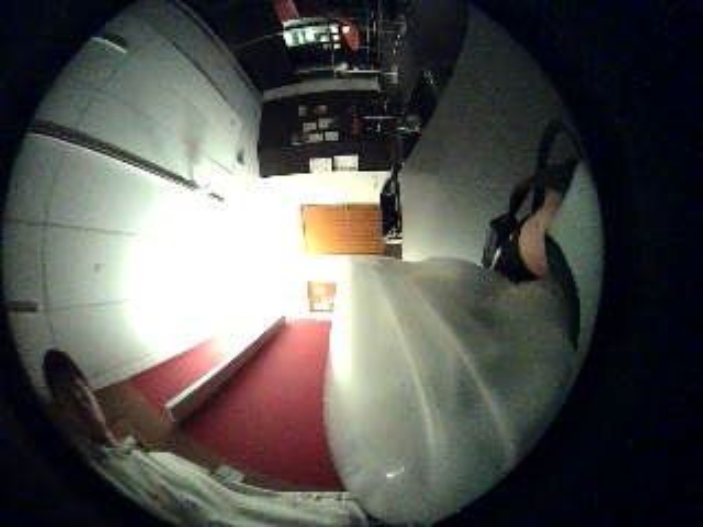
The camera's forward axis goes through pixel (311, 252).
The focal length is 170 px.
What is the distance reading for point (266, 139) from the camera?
9.344ft
